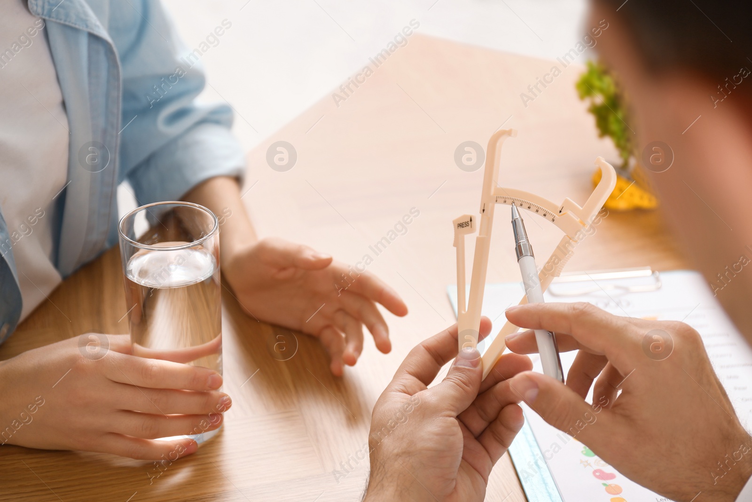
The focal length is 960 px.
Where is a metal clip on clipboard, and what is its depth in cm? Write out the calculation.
Pixel: (596, 284)
Endpoints: (548, 287), (660, 278)
Size in pixels = √((660 − 548)² + (287 − 278)²) = 112 px
Actual size ≈ 9.0 cm
Distance from the camera = focal length × actual size / size in pixels = 960 × 9.0 / 112 = 77.1 cm
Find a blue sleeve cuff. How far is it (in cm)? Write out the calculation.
Pixel: (186, 164)
Endpoints: (134, 188), (236, 141)
Size in pixels = √((236 − 134)² + (188 − 141)²) = 112 px
Actual size ≈ 9.7 cm
Distance from the camera = focal length × actual size / size in pixels = 960 × 9.7 / 112 = 83.1 cm
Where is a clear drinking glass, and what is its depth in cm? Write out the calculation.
Pixel: (175, 285)
Endpoints: (161, 204), (197, 441)
Size in pixels = √((197 − 161)² + (441 − 204)²) = 240 px
Actual size ≈ 14.8 cm
Distance from the camera = focal length × actual size / size in pixels = 960 × 14.8 / 240 = 59.2 cm
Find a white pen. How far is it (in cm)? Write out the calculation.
Pixel: (535, 297)
Endpoints: (512, 203), (559, 380)
Size in pixels = √((559 − 512)² + (380 − 203)²) = 183 px
Actual size ≈ 11.3 cm
Distance from the camera = focal length × actual size / size in pixels = 960 × 11.3 / 183 = 59.3 cm
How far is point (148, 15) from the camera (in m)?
0.79
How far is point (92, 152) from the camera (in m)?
0.74
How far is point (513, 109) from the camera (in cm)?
97.5
